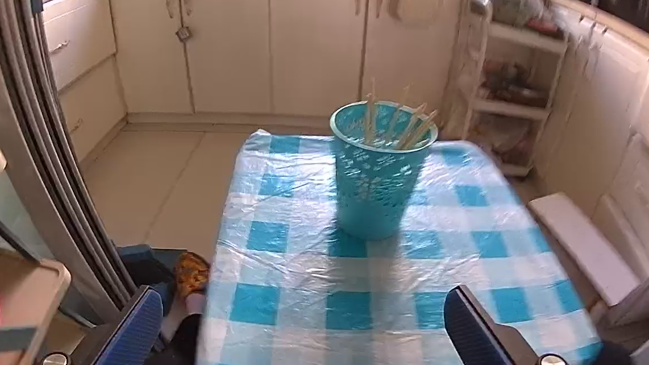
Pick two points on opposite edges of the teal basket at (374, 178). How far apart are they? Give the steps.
Physical size ≈ 11.1 cm
Opposite edges: (334, 152), (414, 185)
Size in the image = √((414 - 334)² + (185 - 152)²) = 87 px
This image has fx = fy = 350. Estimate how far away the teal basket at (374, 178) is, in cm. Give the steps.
Depth = focal length × physical size / size in the image = 350 × 11.1 / 87 = 44.7 cm
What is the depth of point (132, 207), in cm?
116.6
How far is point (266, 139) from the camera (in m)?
0.675
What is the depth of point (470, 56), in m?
1.110
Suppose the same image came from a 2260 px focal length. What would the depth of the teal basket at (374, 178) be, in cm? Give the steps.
Depth = focal length × physical size / size in the image = 2260 × 11.1 / 87 = 288.3 cm
